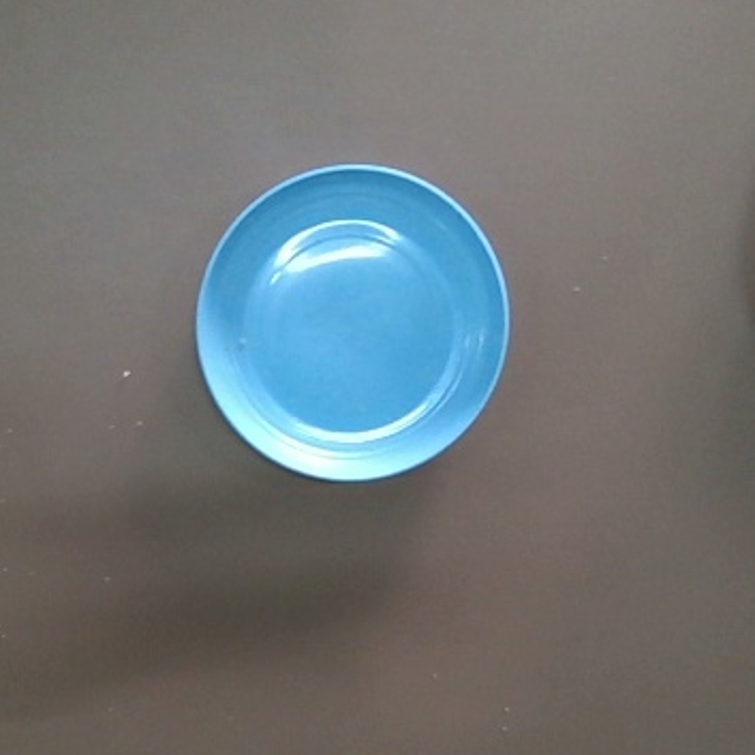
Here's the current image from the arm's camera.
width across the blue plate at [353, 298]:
19.7 centimeters
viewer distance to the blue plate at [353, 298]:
53.8 centimeters
